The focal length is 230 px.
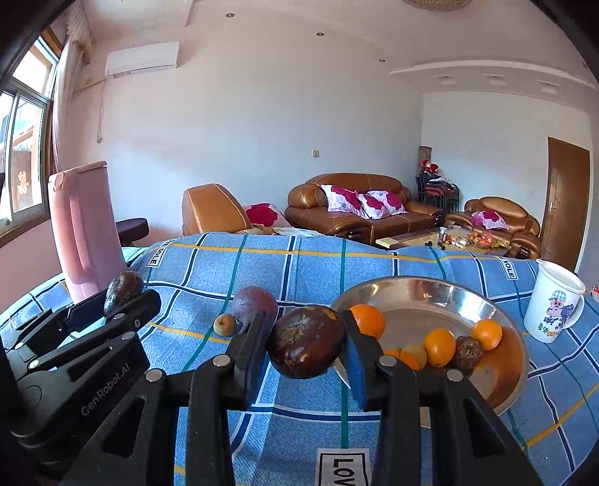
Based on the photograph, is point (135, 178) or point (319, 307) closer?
point (319, 307)

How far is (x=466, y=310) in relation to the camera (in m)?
0.248

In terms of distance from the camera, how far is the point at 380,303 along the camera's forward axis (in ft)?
0.931

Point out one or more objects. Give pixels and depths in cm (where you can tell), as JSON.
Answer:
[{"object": "dark fruit", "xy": [467, 351], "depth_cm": 17.5}, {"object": "purple round fruit", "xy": [254, 305]}, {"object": "small yellow-brown fruit", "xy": [225, 324], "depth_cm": 23.8}, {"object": "steel bowl", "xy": [423, 295], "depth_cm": 28.7}, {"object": "white cartoon mug", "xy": [554, 301]}]

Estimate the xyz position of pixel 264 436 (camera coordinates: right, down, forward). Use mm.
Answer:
(-28, 133, 131)

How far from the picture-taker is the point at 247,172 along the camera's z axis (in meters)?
2.364

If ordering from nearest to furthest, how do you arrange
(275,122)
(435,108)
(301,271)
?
(301,271), (275,122), (435,108)

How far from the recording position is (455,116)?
2.917 metres

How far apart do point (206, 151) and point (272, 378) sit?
2429 millimetres

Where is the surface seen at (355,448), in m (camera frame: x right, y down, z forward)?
(0.039, 0.140, 0.123)

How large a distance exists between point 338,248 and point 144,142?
2.401 m

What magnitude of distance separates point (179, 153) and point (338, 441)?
8.206ft

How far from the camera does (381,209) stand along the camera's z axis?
8.271 ft

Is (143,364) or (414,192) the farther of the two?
(414,192)

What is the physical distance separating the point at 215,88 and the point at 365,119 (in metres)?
2.164

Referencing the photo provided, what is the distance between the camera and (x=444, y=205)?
3.150m

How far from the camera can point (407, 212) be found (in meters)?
2.874

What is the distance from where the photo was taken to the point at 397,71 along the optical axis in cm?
267.5
